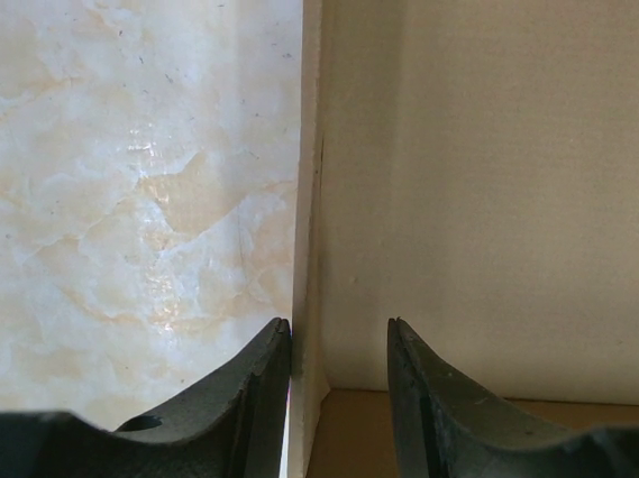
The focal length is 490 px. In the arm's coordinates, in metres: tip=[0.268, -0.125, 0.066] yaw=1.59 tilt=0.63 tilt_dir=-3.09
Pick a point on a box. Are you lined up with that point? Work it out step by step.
Box: pixel (553, 202)
Spot straight below the gripper: (340, 292)
Offset right in the picture: about 0.080 m
Offset up in the picture: about 0.036 m
Picture right, in the arm's axes = (cos(yaw), sin(yaw)) = (cos(1.59), sin(1.59)) = (-0.019, 1.000)
Picture up, in the arm's axes = (-sin(yaw), cos(yaw)) = (-1.000, -0.019)
Move = offset right * picture right + offset up * picture up = 0.080 * (-0.019, 1.000) + 0.036 * (-1.000, -0.019) = (-0.038, 0.079) m
Goal = tip + move = (0.268, -0.125) + (-0.038, 0.079) = (0.230, -0.046) m
Length of the move = sqrt((-0.038)^2 + 0.079^2) = 0.088 m
Lined up (within 0.02 m)? 0.088 >= 0.02, so no
